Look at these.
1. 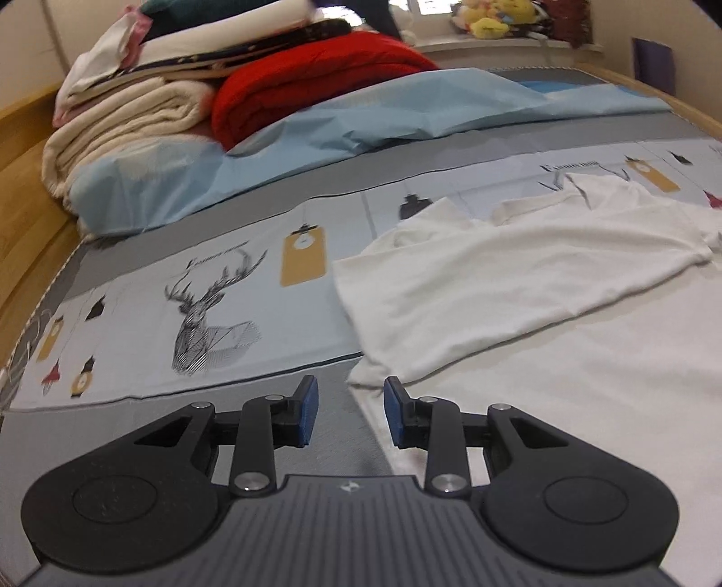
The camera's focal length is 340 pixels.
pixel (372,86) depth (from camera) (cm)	62.7
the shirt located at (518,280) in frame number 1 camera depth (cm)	31.1
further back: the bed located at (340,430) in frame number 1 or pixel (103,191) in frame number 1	pixel (103,191) in frame number 1
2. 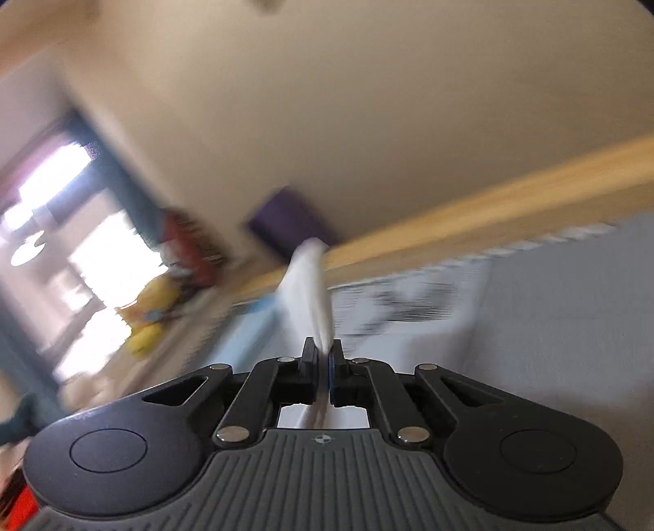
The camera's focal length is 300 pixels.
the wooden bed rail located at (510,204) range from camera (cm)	28.7
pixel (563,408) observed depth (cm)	13.9
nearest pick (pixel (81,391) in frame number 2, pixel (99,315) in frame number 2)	pixel (81,391) in frame number 2
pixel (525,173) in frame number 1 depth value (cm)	45.7
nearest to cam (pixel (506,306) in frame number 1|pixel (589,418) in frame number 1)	pixel (589,418) in frame number 1
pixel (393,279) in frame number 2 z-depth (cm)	44.5
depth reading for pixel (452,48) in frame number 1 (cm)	96.5
